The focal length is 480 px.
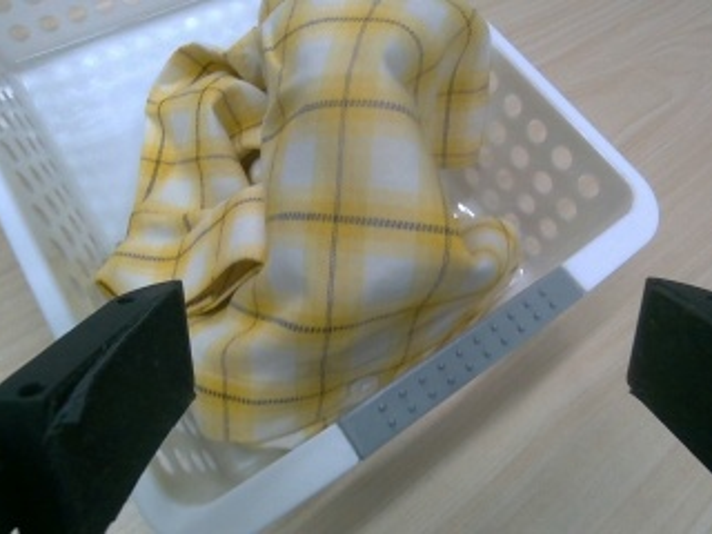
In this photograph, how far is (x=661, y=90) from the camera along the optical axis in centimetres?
28.3

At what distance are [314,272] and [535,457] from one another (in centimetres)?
12.8

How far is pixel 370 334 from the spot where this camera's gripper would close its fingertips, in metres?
0.028

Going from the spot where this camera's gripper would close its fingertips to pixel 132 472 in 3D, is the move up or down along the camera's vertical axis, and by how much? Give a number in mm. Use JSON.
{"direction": "down", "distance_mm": 23}

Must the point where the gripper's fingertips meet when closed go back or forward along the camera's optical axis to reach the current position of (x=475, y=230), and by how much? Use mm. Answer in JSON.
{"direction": "forward", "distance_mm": 57}

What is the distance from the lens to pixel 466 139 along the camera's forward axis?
0.666 feet

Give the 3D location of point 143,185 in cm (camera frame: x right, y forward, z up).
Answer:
(-9.2, 21.1, 3.5)

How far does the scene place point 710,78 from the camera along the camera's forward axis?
0.291 metres

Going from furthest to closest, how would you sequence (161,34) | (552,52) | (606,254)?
(552,52) → (161,34) → (606,254)

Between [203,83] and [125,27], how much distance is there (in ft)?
0.304

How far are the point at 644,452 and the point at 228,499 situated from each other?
0.566 ft

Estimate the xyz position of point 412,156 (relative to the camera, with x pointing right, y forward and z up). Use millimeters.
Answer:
(15, 126, 29)

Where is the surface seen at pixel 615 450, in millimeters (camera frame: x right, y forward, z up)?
(106, 195, -75)

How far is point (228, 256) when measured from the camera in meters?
0.151

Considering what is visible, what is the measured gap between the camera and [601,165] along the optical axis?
162mm

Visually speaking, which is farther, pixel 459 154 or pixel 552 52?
pixel 552 52

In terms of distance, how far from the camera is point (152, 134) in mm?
218

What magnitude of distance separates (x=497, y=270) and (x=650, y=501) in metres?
0.126

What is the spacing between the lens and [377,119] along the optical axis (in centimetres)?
12.6

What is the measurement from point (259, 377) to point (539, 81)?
140mm

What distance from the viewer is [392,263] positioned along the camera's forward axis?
0.124m

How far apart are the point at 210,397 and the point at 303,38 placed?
110 mm

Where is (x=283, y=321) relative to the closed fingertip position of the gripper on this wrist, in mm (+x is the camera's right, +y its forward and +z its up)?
(-31, 18, -7)

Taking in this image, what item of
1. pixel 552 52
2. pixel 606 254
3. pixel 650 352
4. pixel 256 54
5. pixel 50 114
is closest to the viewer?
pixel 650 352

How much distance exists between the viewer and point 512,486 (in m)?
0.186

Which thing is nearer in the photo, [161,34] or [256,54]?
[256,54]

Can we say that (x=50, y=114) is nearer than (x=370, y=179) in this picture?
No
